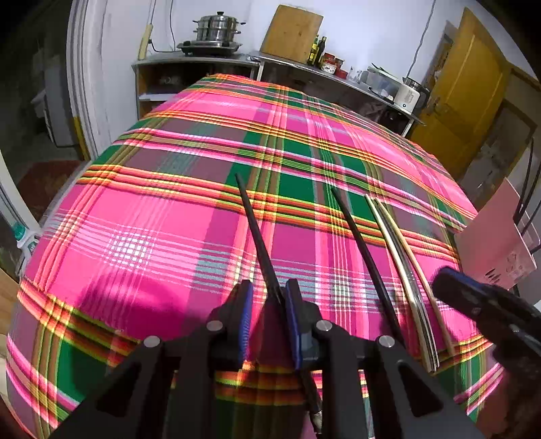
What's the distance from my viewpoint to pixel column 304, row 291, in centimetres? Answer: 13.3
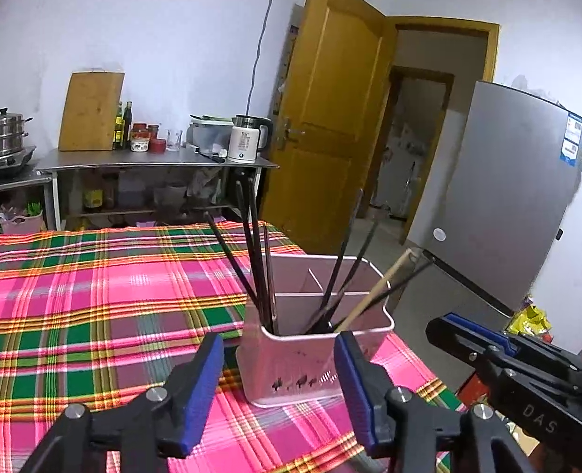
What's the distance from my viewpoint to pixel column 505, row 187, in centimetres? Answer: 82.3
